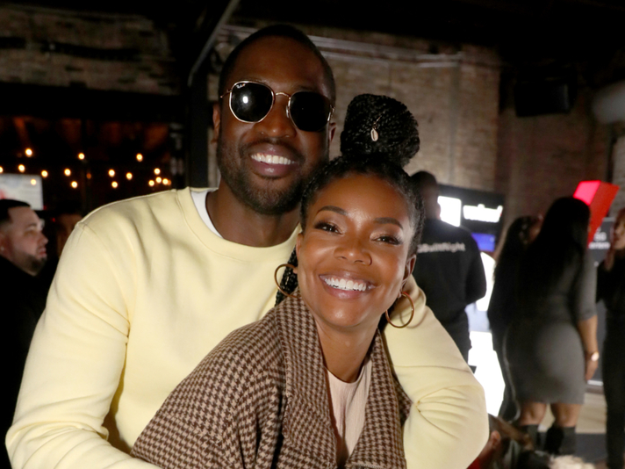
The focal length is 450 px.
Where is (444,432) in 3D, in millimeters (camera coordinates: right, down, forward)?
(344, 516, 1161)

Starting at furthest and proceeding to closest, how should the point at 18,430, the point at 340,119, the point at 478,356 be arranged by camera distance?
the point at 340,119
the point at 478,356
the point at 18,430

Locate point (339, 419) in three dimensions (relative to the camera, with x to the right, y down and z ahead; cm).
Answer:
(8, 52, 126)

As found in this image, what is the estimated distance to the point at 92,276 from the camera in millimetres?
1106

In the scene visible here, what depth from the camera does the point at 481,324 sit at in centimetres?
600

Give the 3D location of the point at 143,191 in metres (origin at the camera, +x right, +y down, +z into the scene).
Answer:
(-2.34, -0.60, 6.17)

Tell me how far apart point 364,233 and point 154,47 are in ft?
19.5

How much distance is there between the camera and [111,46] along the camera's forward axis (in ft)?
19.3

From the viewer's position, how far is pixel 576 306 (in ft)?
11.8

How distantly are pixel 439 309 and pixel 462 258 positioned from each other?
399mm

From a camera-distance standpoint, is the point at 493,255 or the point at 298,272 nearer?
the point at 298,272

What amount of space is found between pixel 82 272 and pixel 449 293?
8.38 ft

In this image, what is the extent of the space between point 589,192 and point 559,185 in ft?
9.30

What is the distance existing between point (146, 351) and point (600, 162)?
27.2 ft

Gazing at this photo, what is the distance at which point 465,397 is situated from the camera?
1.24m

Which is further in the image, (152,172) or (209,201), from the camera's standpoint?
(152,172)

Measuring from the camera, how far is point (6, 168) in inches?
222

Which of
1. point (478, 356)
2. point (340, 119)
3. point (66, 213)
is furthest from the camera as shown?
point (340, 119)

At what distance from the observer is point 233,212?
1.40 metres

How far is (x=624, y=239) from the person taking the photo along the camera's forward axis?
13.0ft

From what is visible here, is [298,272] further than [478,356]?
No

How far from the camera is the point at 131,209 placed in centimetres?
127

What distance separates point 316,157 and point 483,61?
6730 mm
